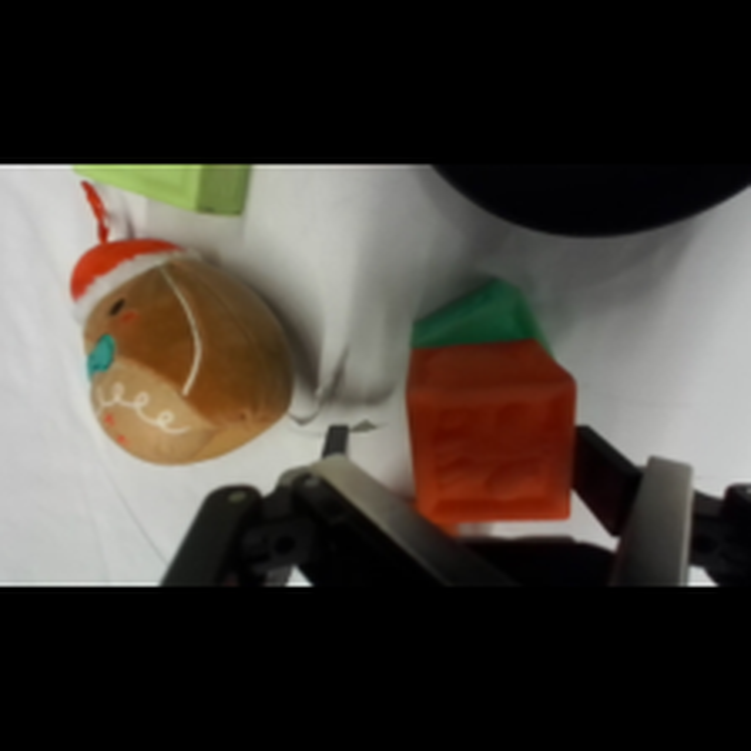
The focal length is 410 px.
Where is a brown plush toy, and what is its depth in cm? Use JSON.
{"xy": [189, 363], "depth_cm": 16.3}
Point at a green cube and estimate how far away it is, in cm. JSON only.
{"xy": [206, 189], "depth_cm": 17.9}
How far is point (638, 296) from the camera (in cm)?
21.8
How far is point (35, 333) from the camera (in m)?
0.255
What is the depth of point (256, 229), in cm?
22.4
